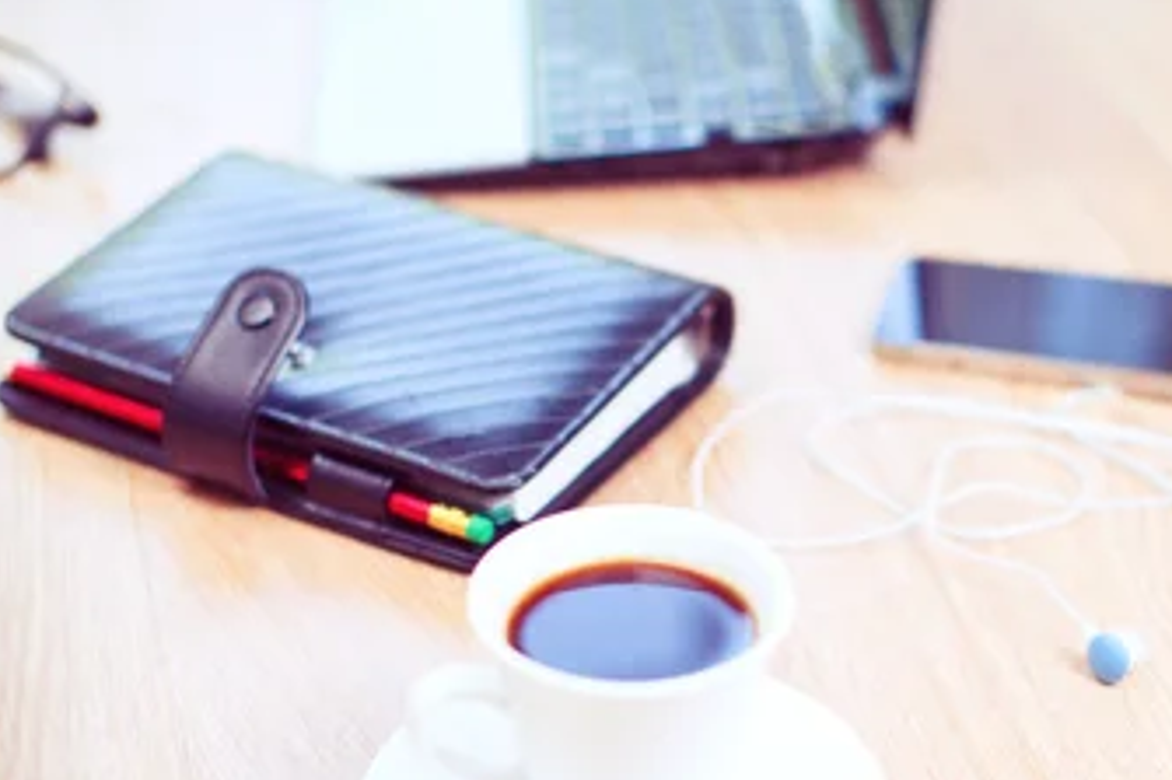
**Can you tell how far the smartphone at (x=1086, y=330) is from the camera?**
38.7 in.

**How much further from the lens than the white coffee cup at (x=613, y=732) is the black notebook at (x=365, y=358)?**
6.5 in.

**Depth ordering question: the surface at (x=530, y=26) in front of the pen at (x=264, y=456) relative to the camera? Yes or no?**
No.

**At what distance from the camera does the surface at (x=1149, y=445) appear?**
37.2 in.

**How far is the surface at (x=1103, y=8) from me, looking through this camera?**
46.9 in.

**Could you estimate how far the surface at (x=145, y=771) is from the camera?**
32.5 in.

